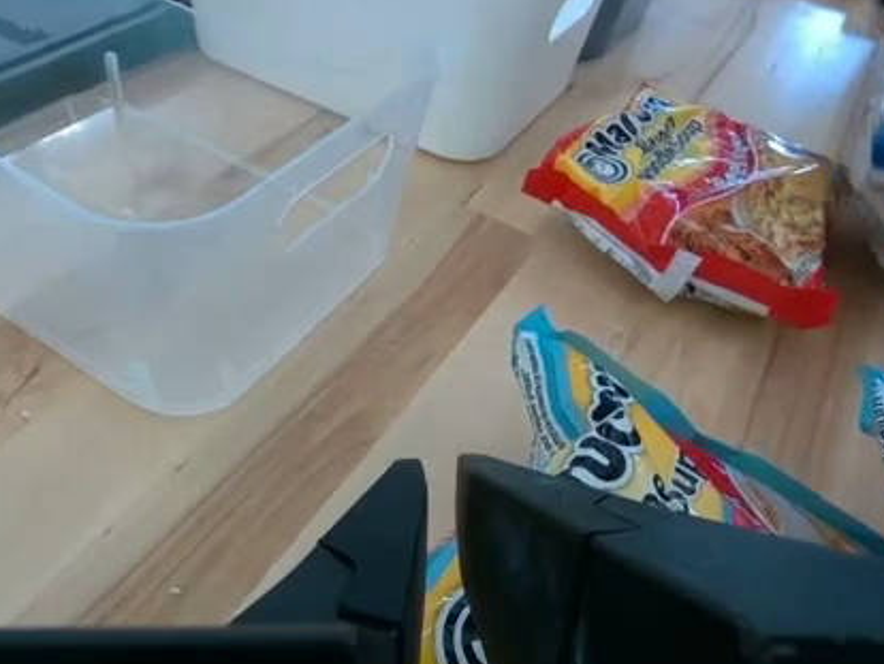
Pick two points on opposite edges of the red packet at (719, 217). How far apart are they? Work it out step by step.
True size ≈ 10.9 cm
Opposite edges: (556, 145), (823, 263)
Size in pixels = √((823 − 556)² + (263 − 145)²) = 292 px
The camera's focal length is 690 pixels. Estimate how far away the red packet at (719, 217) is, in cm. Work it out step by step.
Distance from the camera = focal length × true size ÷ size in pixels = 690 × 10.9 ÷ 292 = 25.8 cm
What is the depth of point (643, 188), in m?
0.27
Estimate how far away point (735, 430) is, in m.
0.23
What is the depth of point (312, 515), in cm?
19.9
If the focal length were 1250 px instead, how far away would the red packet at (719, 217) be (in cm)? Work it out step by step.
Distance from the camera = focal length × true size ÷ size in pixels = 1250 × 10.9 ÷ 292 = 46.7 cm
